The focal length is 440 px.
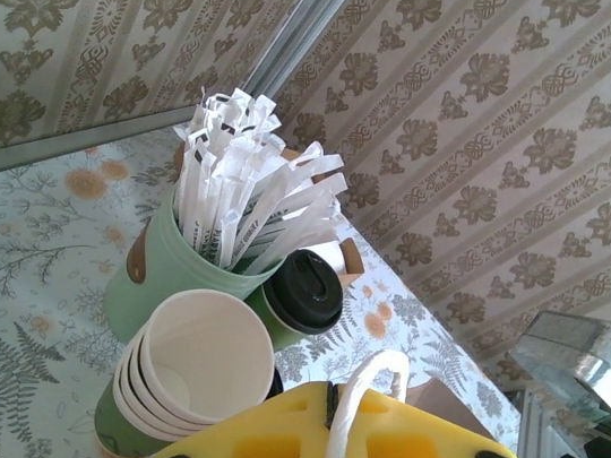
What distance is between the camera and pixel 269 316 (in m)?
0.40

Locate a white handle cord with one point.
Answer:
(356, 385)

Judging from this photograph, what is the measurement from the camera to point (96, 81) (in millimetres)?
495

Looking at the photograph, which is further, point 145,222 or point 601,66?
point 601,66

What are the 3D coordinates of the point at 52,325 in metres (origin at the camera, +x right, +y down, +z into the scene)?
(-0.215, 0.082, 0.379)

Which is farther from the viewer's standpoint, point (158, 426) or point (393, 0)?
point (393, 0)

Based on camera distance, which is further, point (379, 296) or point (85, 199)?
point (379, 296)

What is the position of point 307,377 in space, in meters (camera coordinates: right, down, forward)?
(0.002, 0.172, 0.505)

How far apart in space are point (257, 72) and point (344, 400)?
757 millimetres

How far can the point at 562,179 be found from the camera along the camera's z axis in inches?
24.46

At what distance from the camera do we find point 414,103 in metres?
0.69

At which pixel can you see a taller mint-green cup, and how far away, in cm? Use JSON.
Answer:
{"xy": [152, 283], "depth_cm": 34.6}

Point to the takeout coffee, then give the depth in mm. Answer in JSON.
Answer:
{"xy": [300, 292], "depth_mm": 399}

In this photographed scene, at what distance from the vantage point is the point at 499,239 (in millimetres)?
697

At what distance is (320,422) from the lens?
0.237 feet

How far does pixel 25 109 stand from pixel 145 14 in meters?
0.15

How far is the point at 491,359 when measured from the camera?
0.79m

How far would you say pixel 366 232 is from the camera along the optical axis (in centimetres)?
81.7

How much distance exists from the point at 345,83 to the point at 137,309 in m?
0.52

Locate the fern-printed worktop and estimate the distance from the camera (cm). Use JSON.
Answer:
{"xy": [15, 312], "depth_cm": 36.8}

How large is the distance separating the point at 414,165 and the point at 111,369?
1.755 ft
